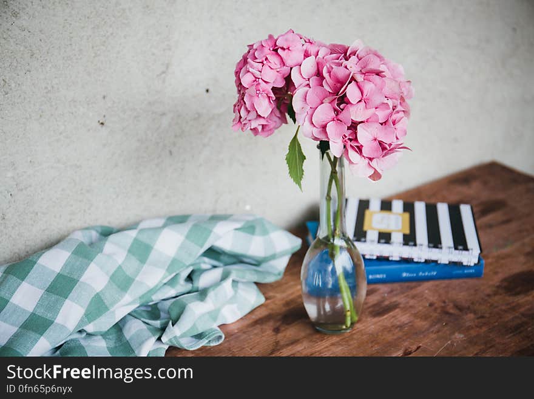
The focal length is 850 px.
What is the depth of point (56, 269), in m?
1.054
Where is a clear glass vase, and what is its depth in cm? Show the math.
Position in the image: (333, 260)
Edges: (327, 150), (333, 333)
Size in pixels = √((333 - 327)² + (333 - 150)²) = 183 px
Physical size ≈ 22.9 cm
Depth = focal length × physical size / size in pixels = 850 × 22.9 / 183 = 106.4 cm
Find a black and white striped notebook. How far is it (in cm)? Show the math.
Position in the image: (414, 231)
Edges: (346, 221), (478, 239)
Size in pixels = √((478 - 346)² + (239 - 221)²) = 133 px
Physical size ≈ 19.4 cm
Depth = focal length × physical size / size in pixels = 850 × 19.4 / 133 = 124.0 cm
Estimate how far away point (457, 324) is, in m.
1.105
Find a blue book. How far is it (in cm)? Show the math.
Position in the image: (409, 267)
Edges: (308, 243), (480, 276)
Size in pixels = √((480 - 308)² + (276 - 243)²) = 175 px
Physical size ≈ 24.8 cm
Depth = focal length × physical size / size in pixels = 850 × 24.8 / 175 = 120.5 cm
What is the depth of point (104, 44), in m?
1.090
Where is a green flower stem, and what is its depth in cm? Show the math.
Position in the image: (335, 247)
Edges: (327, 153), (348, 327)
Size in pixels = √((348 - 327)² + (327 - 153)²) = 175 px
Physical size ≈ 21.9 cm
Depth = focal length × physical size / size in pixels = 850 × 21.9 / 175 = 106.4 cm
